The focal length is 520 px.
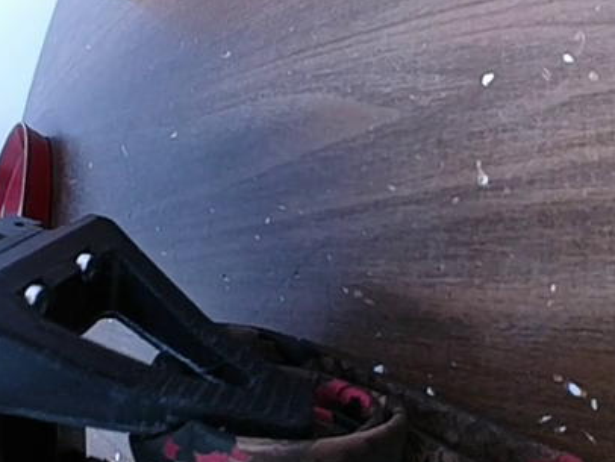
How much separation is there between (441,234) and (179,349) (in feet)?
0.23

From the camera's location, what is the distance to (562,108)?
0.10 metres

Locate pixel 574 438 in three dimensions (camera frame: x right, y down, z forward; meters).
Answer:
(0.054, 0.041, 0.087)

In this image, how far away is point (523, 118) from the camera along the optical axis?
0.11 meters

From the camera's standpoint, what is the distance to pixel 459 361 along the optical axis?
11.1 cm

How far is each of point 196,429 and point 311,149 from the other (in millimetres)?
100

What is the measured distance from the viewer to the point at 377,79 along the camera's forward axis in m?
0.15

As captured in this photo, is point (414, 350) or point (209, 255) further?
point (209, 255)

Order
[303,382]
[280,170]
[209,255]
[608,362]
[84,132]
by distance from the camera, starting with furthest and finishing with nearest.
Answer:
1. [84,132]
2. [209,255]
3. [280,170]
4. [303,382]
5. [608,362]

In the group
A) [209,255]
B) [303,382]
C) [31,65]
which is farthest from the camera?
[31,65]

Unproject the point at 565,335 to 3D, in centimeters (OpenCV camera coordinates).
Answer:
(5.2, 2.1, 9.4)

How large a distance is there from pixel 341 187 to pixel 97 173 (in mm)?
217

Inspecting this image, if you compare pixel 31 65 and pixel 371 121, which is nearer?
pixel 371 121

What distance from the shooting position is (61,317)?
110 mm

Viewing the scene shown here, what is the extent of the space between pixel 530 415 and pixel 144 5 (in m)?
0.33

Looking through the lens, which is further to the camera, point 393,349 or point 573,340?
point 393,349

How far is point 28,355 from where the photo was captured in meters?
0.08

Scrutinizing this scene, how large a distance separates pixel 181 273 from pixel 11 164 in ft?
1.45

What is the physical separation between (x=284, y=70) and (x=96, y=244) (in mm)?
97

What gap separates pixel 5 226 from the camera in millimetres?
125

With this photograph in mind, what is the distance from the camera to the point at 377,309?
131 millimetres

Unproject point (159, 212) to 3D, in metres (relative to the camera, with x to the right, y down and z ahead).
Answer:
(-0.069, -0.009, 0.233)

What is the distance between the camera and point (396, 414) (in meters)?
0.10
